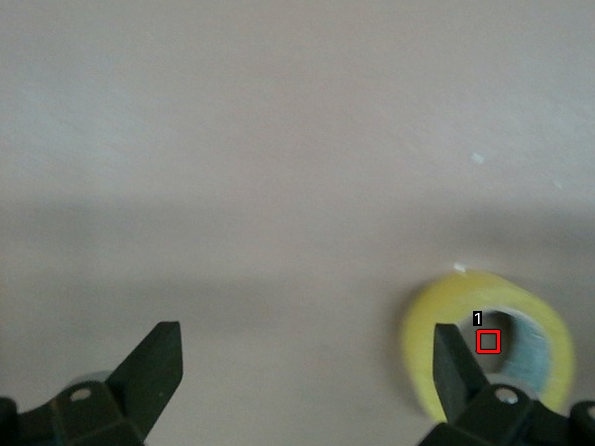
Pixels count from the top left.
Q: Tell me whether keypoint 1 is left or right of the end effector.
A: right
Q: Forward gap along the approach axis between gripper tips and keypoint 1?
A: 0.160 meters
